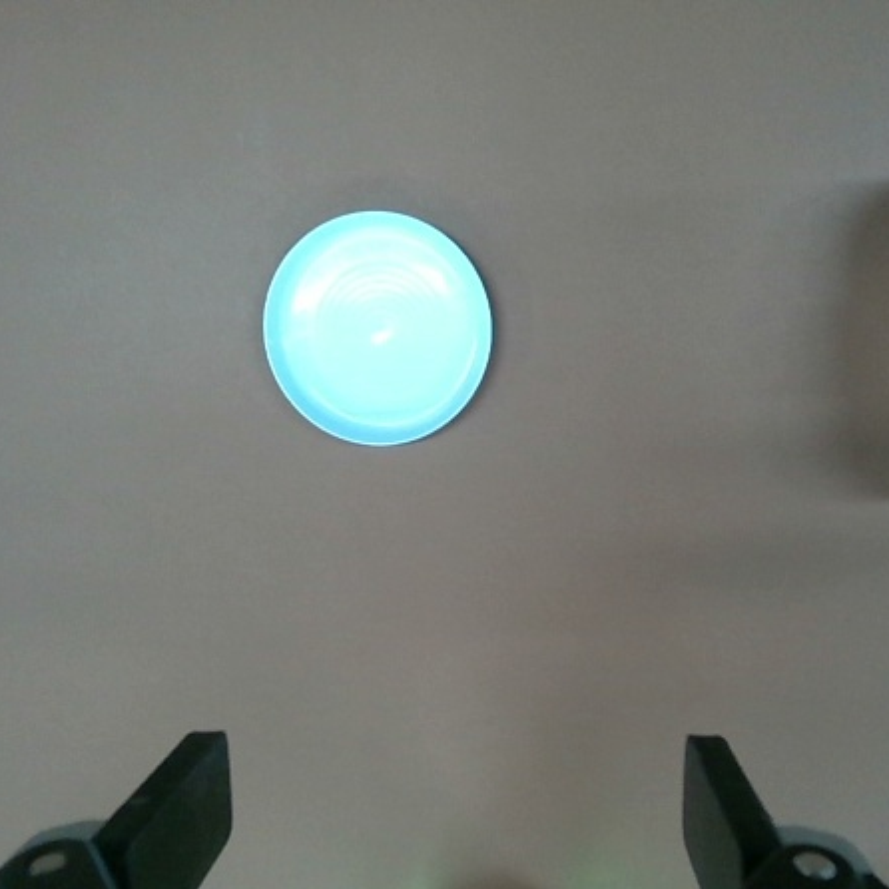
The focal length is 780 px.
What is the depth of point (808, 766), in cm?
69.4
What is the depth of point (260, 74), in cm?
60.0
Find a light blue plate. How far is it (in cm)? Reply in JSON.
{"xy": [375, 309], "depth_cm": 62.0}
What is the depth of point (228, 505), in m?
0.67
